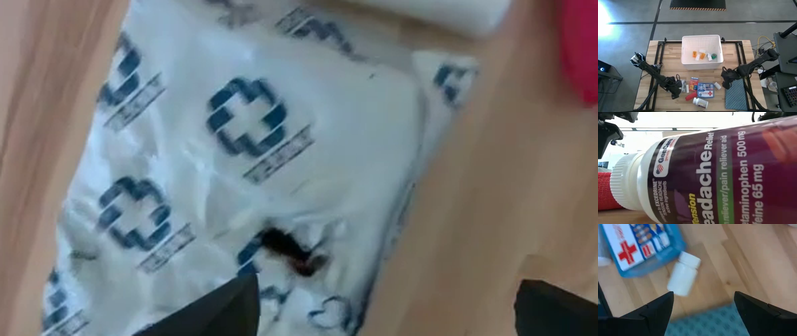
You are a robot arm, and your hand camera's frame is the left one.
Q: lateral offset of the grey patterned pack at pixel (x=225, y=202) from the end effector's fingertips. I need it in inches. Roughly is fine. 2 in left.
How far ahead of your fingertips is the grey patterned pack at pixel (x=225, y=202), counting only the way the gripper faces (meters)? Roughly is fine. Approximately 0.03 m.
